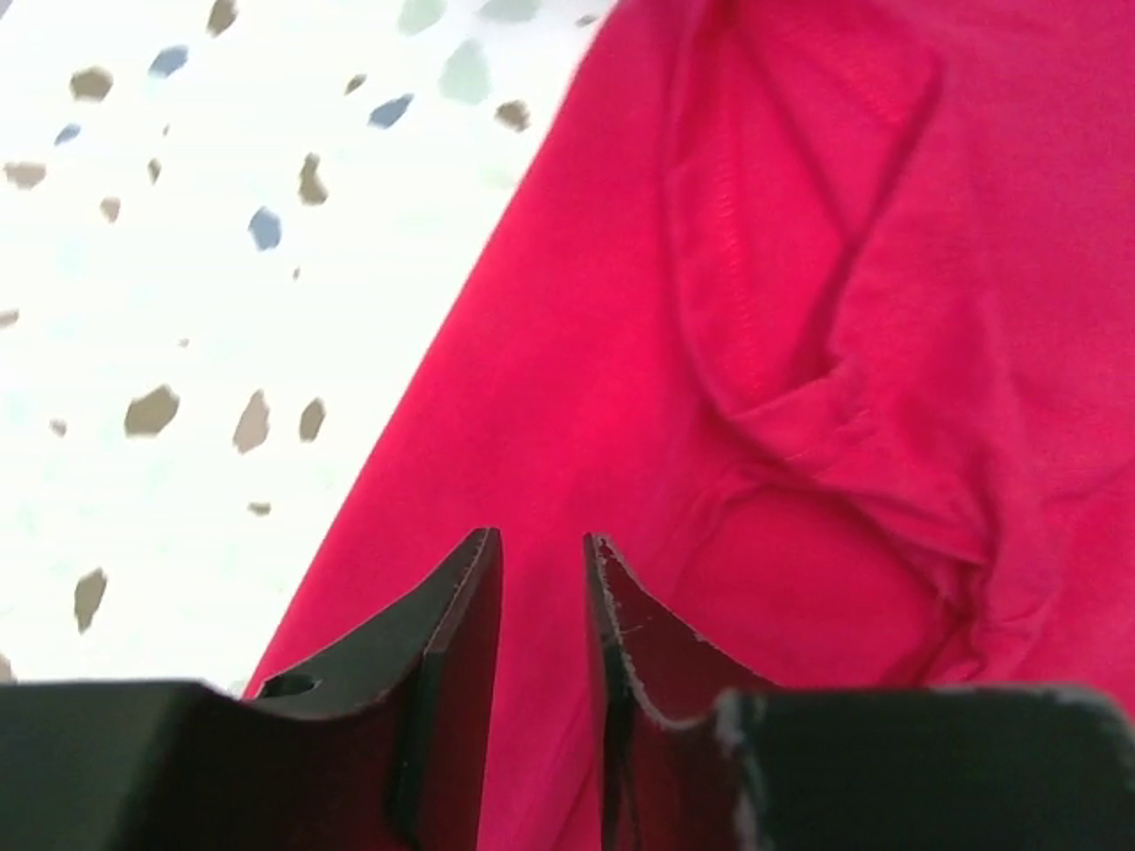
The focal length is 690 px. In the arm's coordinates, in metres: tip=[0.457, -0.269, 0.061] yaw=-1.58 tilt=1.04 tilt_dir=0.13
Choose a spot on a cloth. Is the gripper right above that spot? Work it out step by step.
Cloth: at (786, 332)
Going straight down, the gripper lands at: (583, 548)
Error right in the image ≈ 0.055 m
Error up in the image ≈ 0.057 m
Image right, in the arm's axes = (cos(yaw), sin(yaw)) = (cos(-1.58), sin(-1.58)) = (-0.009, -1.000)
Image up, in the arm's axes = (-sin(yaw), cos(yaw)) = (1.000, -0.009)
Move = error right * image right + error up * image up = 0.055 * (-0.009, -1.000) + 0.057 * (1.000, -0.009) = (0.057, -0.056) m
Target = tip + move = (0.457, -0.269) + (0.057, -0.056) = (0.514, -0.325) m
Length of the move = sqrt(0.057^2 + (-0.056)^2) = 0.080 m
Lined up (within 0.02 m)? 0.080 >= 0.02, so no
